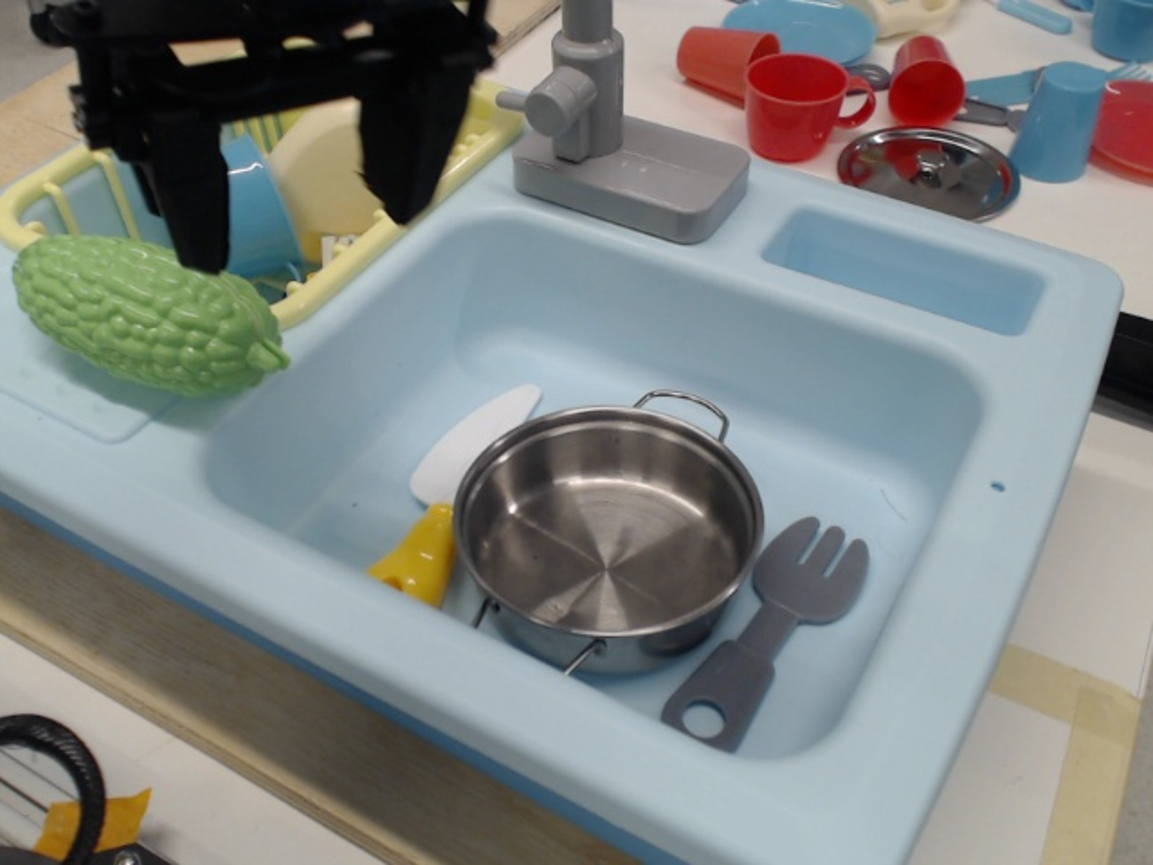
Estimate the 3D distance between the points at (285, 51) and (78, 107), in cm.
4.8
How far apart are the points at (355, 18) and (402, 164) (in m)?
0.052
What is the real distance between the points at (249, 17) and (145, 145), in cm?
3.5
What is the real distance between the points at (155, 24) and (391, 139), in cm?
7.6
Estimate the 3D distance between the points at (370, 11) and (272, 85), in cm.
2.8
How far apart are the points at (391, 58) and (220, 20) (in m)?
0.046
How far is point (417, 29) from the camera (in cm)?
26.3
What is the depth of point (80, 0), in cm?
21.8
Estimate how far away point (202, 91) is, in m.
0.237
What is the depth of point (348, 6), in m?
0.234
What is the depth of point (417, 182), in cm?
28.4
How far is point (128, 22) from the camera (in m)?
0.217
